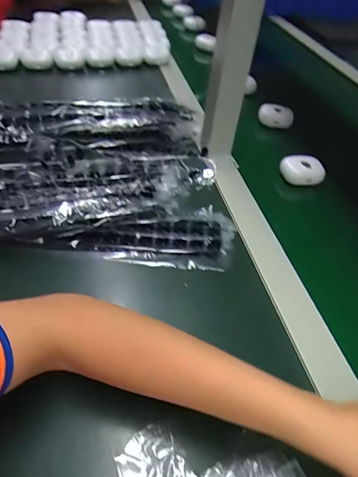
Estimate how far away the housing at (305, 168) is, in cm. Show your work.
Edges: (279, 170), (325, 170)
True size ≈ 6.7 cm
Size in pixels = 325 - 279 = 46 px
Focal length ≈ 370 px
Distance from the camera = focal length × true size / size in pixels = 370 × 6.7 / 46 = 53.9 cm
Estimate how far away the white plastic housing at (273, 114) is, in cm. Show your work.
Edges: (258, 116), (293, 116)
True size ≈ 6.3 cm
Size in pixels = 293 - 258 = 35 px
Distance from the camera = focal length × true size / size in pixels = 370 × 6.3 / 35 = 66.6 cm
